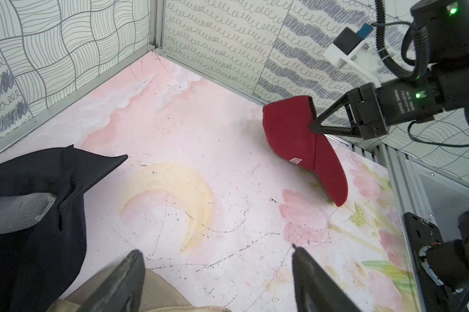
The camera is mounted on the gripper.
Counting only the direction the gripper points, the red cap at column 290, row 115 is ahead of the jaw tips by 305 mm.
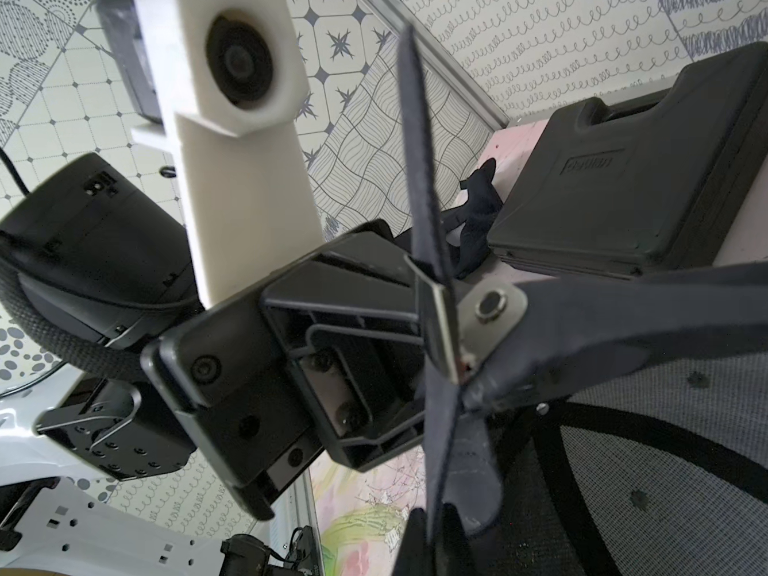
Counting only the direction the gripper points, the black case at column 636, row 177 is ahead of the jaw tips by 274 mm.
